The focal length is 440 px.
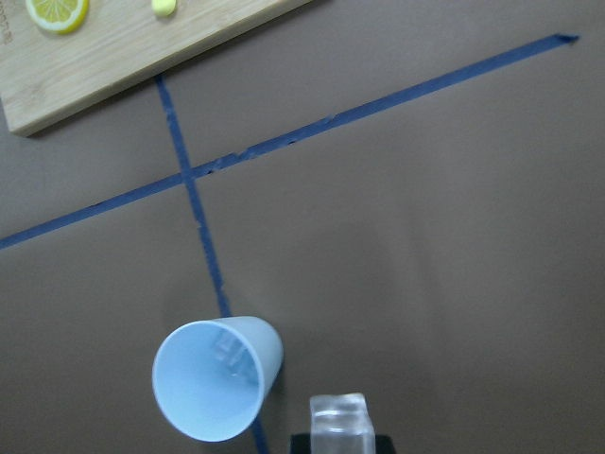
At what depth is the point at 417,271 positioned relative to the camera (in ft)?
1.09

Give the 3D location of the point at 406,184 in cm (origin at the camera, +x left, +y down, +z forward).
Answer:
(-7.9, -3.1, 33.6)

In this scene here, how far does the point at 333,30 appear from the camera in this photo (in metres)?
0.35

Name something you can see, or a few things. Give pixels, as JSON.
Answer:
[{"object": "clear glassy ice cube", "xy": [337, 422]}]

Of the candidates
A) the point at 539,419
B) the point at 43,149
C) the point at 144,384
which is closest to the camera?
the point at 539,419

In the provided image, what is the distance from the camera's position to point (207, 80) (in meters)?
0.38

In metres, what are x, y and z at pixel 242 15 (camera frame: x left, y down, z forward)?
(0.050, -0.172, 0.357)

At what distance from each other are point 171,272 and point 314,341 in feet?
0.45

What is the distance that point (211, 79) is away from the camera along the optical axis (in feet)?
1.24

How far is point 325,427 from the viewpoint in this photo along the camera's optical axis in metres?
0.14

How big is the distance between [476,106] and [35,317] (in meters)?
0.43

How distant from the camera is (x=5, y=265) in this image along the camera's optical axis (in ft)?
1.40

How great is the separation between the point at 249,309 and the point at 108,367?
0.15m

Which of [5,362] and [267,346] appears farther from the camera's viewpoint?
[5,362]

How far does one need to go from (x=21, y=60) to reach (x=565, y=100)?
1.537ft

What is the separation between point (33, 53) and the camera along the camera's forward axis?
0.41 meters

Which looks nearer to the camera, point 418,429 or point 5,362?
point 418,429

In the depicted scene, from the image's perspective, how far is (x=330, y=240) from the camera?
34.9 centimetres
